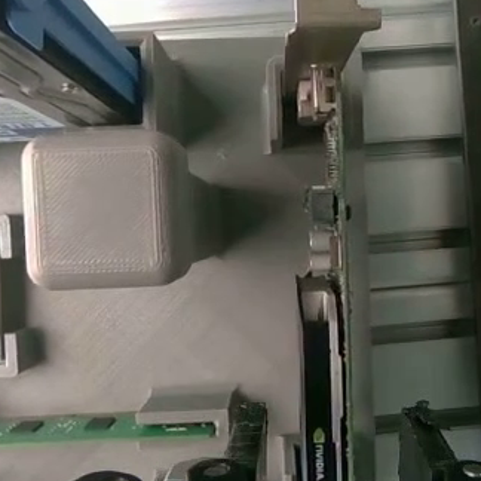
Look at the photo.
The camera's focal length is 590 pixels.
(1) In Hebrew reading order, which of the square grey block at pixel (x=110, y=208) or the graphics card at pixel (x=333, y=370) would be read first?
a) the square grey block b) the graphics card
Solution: b) the graphics card
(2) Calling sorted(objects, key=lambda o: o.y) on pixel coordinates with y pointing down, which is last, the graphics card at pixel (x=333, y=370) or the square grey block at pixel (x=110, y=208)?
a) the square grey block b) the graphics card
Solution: b) the graphics card
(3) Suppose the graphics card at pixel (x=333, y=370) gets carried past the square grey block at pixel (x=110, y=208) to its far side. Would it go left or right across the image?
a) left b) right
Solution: a) left
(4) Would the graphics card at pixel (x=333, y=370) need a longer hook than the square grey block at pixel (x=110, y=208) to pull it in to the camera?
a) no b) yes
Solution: b) yes
